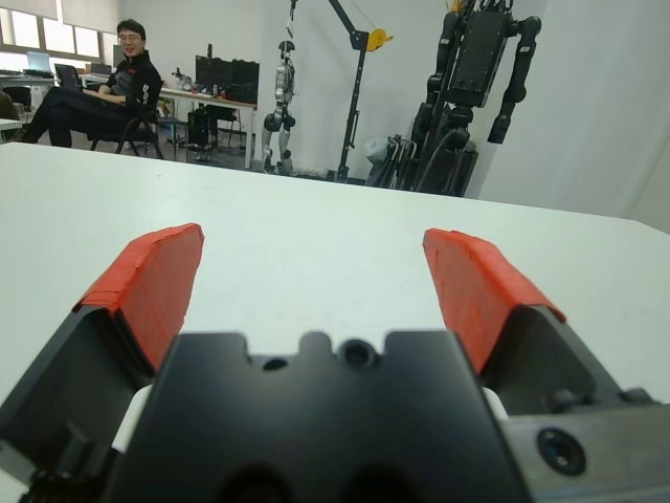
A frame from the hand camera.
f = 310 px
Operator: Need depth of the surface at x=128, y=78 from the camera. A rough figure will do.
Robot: approximately 230 centimeters
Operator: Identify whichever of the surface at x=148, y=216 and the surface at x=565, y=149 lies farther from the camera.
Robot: the surface at x=565, y=149
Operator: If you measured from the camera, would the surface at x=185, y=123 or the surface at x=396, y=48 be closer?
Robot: the surface at x=396, y=48
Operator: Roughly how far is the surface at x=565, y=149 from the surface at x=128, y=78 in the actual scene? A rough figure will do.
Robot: approximately 339 centimeters
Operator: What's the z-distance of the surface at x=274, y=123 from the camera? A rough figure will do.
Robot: approximately 280 centimeters
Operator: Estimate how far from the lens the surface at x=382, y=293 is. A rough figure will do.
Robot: approximately 30 centimeters
